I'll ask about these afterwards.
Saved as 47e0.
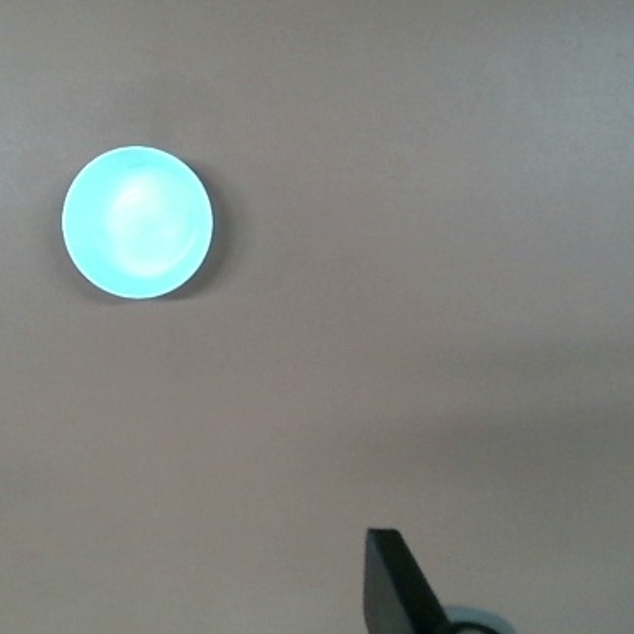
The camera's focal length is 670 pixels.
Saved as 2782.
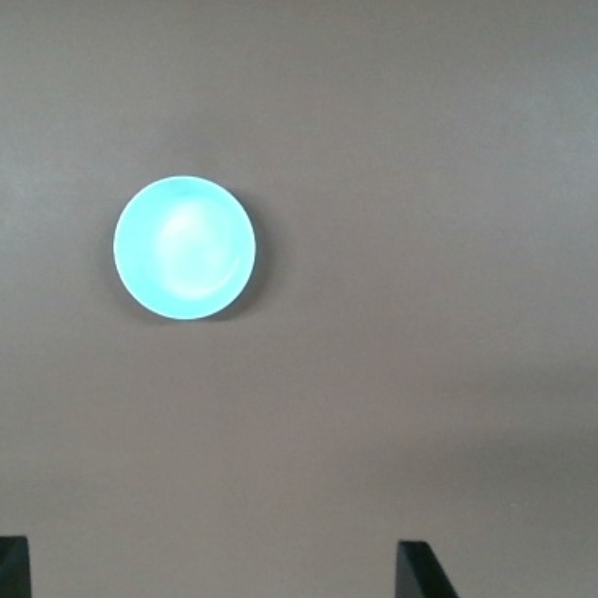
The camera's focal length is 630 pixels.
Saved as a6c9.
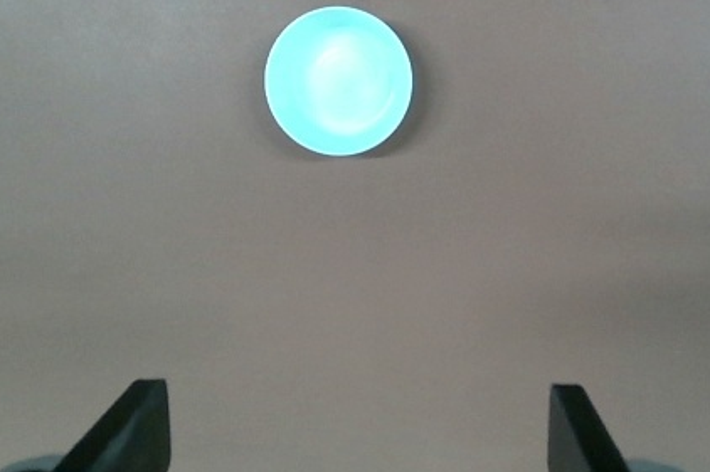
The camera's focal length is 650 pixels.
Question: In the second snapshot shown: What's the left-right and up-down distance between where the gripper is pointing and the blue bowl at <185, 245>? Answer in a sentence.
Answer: For the TCP to aim directly at the blue bowl at <185, 245>, the required in-plane correction is 53 millimeters left and 85 millimeters up.

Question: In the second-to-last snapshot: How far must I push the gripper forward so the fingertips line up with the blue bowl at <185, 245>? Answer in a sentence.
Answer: The approach-axis offset between the TCP and the blue bowl at <185, 245> is 416 millimeters.

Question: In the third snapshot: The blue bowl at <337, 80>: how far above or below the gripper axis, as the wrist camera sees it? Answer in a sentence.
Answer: On the wrist cam picture, the blue bowl at <337, 80> is away from where the fingers aim, vertically, by 84 millimeters up.

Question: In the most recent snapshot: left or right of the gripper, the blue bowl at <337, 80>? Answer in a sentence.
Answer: With the gripper as reference, the blue bowl at <337, 80> sits to the left.

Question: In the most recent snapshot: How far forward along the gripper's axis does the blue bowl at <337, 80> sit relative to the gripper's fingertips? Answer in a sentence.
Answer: For the fingertips to be even with the blue bowl at <337, 80>, the arm must advance 414 millimeters.

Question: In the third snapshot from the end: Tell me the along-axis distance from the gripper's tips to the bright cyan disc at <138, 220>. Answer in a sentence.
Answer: Only counting the approach direction, the bright cyan disc at <138, 220> is forward of the fingertip plane by 415 millimeters.

